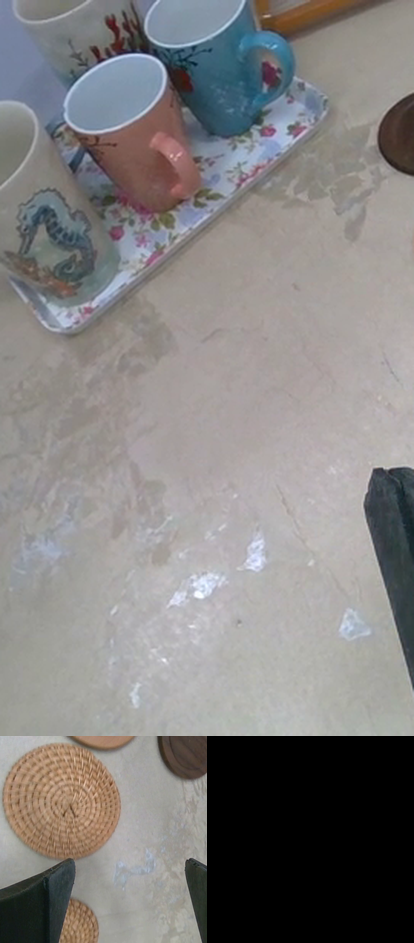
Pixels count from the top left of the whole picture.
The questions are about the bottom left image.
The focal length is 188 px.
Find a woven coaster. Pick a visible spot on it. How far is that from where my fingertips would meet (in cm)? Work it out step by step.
Where the fingertips would meet: at (129, 861), depth ≈ 15.0 cm
Woven coaster: at (62, 800), depth ≈ 16.1 cm
Forward = object depth − fingertip depth = 16.1 − 15.0 = 1.1 cm
Right of the fingertips ≈ -5.8 cm
Down from the fingertips ≈ -5.1 cm
Total distance = √(forward² + right² + down²) = √(1.1² + (-5.8)² + (-5.1)²) = 7.8 cm
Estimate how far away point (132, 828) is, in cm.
20.5
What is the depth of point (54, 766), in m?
0.152
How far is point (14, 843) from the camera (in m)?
0.157
